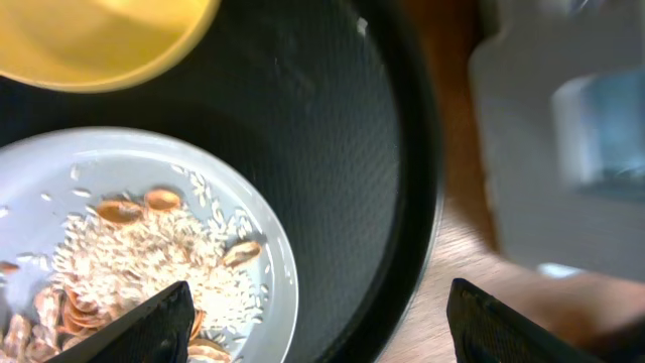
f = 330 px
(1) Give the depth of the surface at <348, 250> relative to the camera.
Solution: 8.6 inches
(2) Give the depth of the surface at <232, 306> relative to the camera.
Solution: 7.6 inches
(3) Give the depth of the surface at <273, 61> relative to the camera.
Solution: 7.7 inches
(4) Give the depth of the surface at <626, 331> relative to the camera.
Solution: 11.8 inches
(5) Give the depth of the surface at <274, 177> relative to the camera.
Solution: 7.9 inches
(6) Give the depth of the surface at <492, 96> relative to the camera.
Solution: 8.9 inches
